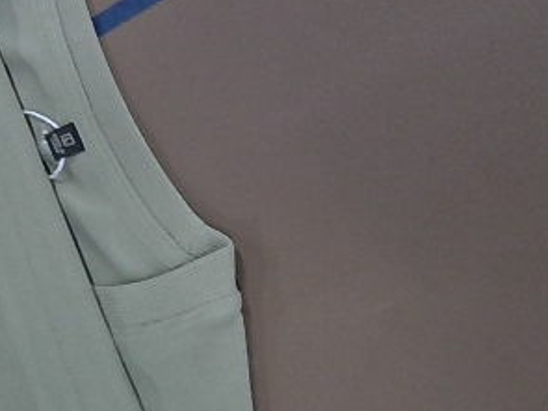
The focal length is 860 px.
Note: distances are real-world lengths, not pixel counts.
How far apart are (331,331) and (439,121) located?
0.302 feet

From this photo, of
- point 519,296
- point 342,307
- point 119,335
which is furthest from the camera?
point 119,335

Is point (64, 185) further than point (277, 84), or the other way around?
point (64, 185)

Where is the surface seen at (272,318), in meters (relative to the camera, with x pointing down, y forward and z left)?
(0.045, 0.351, 0.001)

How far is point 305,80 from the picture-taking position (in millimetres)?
340

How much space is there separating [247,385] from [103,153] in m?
0.117

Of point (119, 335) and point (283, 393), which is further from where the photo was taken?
point (119, 335)

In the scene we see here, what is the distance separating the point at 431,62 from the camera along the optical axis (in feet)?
1.056

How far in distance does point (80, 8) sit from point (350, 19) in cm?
12.4

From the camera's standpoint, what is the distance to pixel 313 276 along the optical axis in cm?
34.4

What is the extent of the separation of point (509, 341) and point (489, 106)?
0.085 meters

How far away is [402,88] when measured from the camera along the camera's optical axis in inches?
12.85

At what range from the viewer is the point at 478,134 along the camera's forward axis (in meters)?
0.317

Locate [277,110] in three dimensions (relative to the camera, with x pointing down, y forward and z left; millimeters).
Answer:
(-38, 345, -1)

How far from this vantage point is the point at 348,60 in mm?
333

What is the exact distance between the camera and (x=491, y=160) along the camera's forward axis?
0.316 m

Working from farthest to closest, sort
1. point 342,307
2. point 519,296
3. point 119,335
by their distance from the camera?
point 119,335
point 342,307
point 519,296

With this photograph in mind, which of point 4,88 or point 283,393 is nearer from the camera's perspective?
point 283,393

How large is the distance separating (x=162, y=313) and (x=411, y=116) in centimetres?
13.2

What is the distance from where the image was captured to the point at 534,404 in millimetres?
315

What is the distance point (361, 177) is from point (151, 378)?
0.125 meters

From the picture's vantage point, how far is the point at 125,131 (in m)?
0.371

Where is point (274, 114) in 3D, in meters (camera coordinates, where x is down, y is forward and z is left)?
(-0.037, 0.345, 0.000)
